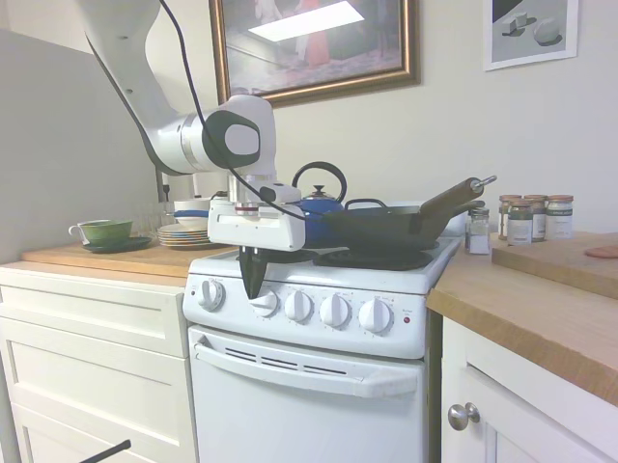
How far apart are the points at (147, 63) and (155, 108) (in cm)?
6.4
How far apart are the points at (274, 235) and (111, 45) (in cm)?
34.5
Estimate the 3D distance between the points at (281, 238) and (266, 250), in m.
0.062
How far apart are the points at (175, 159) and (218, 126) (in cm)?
9.7
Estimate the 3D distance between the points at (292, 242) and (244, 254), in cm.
11.3
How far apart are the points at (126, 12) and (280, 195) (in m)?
0.305
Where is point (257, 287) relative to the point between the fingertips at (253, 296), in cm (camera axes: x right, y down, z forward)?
0.9, -1.7, -1.1
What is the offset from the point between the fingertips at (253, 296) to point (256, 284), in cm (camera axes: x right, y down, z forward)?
0.8, -2.5, -1.6
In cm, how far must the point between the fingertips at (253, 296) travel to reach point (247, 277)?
3.9
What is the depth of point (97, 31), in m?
0.468
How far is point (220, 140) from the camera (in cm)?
54.4
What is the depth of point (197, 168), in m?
0.583
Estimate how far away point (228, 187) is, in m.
0.651
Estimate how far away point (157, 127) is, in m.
0.595
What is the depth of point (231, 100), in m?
0.616
